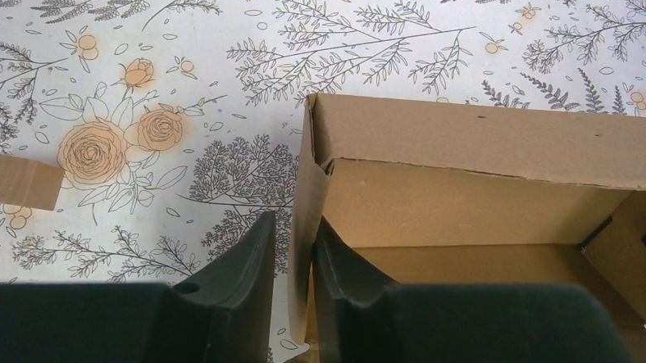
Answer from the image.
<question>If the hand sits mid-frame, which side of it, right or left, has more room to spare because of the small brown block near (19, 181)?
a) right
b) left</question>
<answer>a</answer>
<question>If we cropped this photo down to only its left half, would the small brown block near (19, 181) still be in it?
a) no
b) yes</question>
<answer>b</answer>
